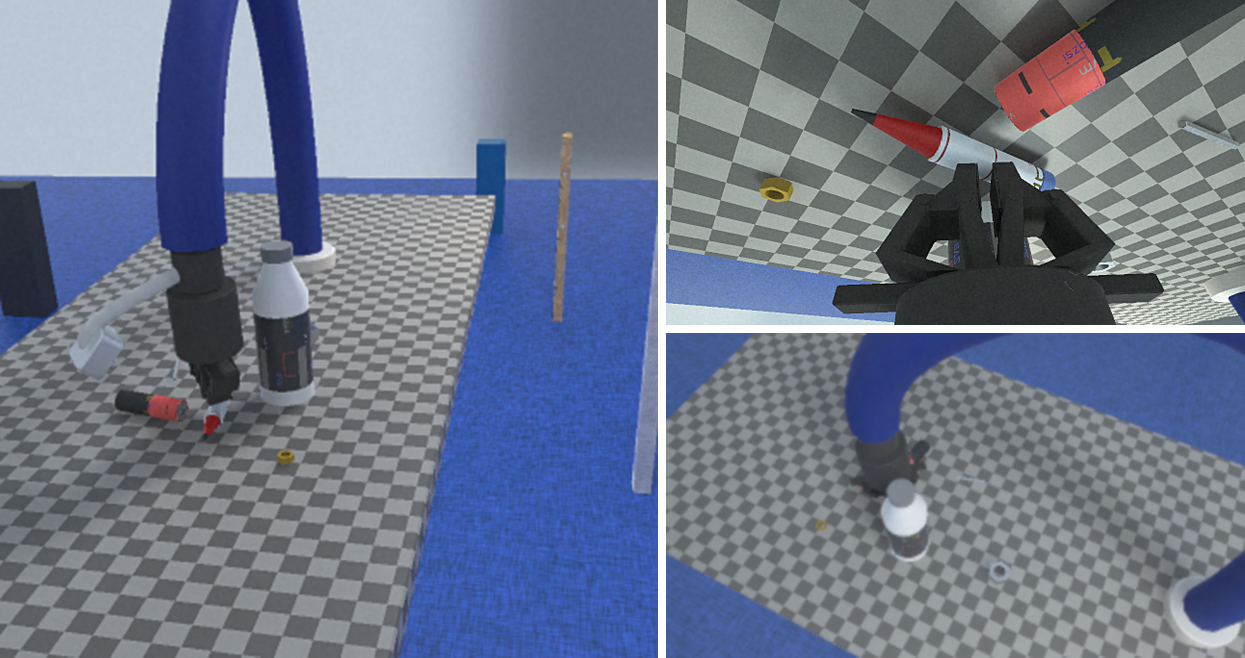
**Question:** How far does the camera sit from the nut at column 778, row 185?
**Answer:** The nut at column 778, row 185 sits about 0.14 m away.

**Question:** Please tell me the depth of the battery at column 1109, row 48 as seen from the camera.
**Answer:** Roughly 0.08 m from the viewpoint.

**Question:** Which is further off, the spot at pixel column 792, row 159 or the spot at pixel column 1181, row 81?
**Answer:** The spot at pixel column 792, row 159 is the more distant one.

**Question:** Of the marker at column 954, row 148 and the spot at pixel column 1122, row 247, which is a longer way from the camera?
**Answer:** The spot at pixel column 1122, row 247 is the farther one.

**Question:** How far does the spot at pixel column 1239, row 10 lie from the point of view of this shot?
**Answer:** Roughly 0.09 m from the viewpoint.

